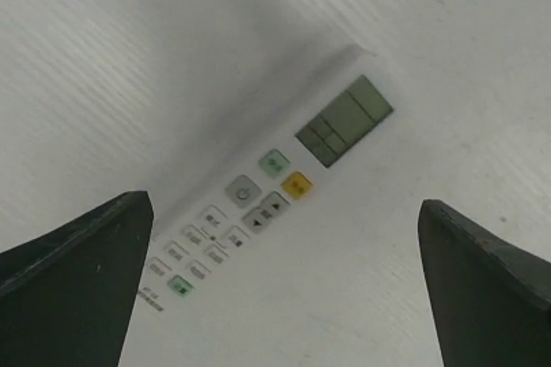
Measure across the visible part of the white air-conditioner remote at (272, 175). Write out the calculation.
Physical size ≈ 14.5 cm
Endpoints: (145, 300), (379, 70)
Apparent size = √((379 − 145)² + (300 − 70)²) = 328 px
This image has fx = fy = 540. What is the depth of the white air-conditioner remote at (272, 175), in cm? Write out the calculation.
Depth = focal length × physical size ÷ apparent size = 540 × 14.5 ÷ 328 = 23.9 cm
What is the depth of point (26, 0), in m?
0.21
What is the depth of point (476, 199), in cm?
26.5
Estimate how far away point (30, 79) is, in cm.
21.9
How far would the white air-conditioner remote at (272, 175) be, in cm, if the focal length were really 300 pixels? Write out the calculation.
Depth = focal length × physical size ÷ apparent size = 300 × 14.5 ÷ 328 = 13.3 cm
